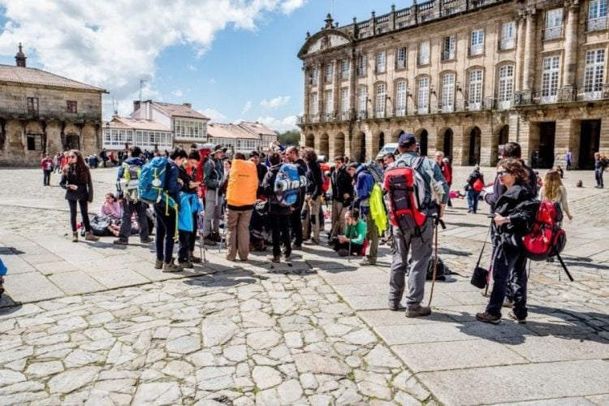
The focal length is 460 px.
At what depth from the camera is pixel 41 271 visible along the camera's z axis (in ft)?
19.8

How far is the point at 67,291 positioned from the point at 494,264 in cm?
467

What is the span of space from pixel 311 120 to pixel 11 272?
48229mm

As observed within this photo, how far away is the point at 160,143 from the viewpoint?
60500 mm

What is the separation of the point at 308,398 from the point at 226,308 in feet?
6.39

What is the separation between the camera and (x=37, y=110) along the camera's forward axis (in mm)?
44188

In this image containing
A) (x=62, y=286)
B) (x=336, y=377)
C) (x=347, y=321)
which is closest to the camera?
(x=336, y=377)

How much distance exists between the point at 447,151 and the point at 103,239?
39.3 meters

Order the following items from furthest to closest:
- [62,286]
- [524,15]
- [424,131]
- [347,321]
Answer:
[424,131] → [524,15] → [62,286] → [347,321]

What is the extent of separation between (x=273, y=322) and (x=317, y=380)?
1.18 metres

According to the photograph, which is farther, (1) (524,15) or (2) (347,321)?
(1) (524,15)

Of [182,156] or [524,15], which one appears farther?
[524,15]

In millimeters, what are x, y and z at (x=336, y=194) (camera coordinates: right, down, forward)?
(548, -146, 7797)

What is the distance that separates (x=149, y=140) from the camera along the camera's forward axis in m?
59.8

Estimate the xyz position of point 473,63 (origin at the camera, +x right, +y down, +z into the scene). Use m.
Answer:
(13.75, -11.31, 37.09)

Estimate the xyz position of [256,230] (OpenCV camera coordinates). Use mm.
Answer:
(-812, 465, 7809)

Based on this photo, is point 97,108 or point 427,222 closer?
point 427,222

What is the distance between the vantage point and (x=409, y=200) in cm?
441

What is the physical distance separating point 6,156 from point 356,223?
46.7 metres

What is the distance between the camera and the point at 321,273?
249 inches

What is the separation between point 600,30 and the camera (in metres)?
29.5

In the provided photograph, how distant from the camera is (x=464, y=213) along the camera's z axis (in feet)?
44.2

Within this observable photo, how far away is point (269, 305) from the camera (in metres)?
4.93
